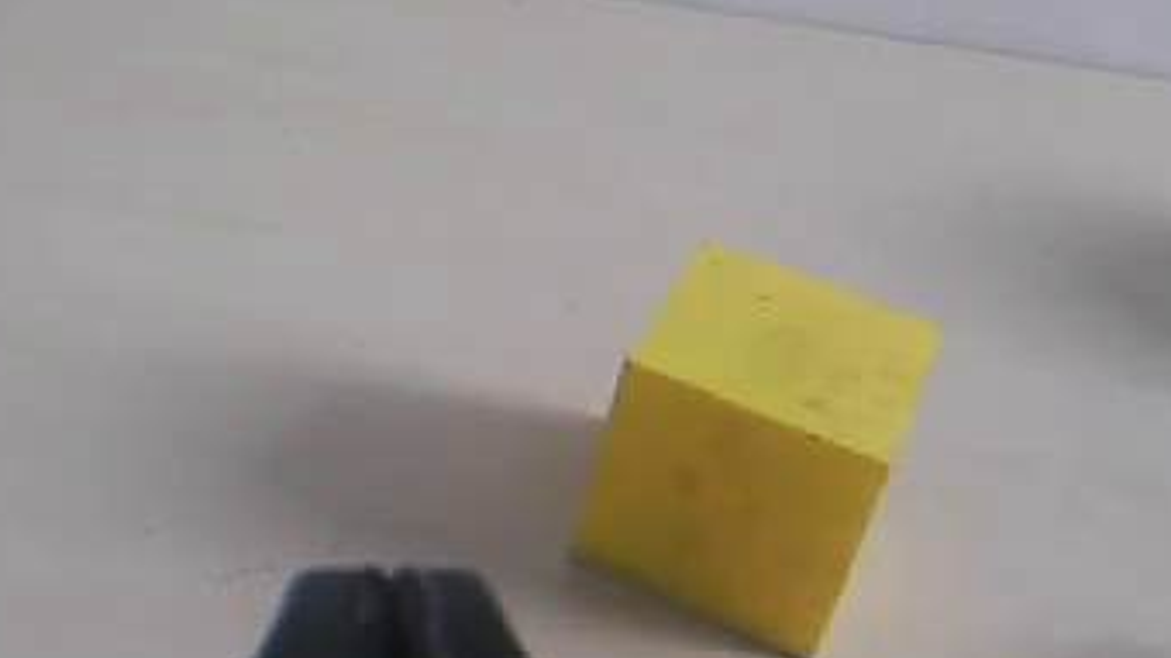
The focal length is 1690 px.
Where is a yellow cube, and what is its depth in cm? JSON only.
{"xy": [773, 387], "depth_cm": 36.7}
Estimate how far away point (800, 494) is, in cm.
36.6
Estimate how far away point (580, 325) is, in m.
0.487
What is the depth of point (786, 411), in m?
0.362
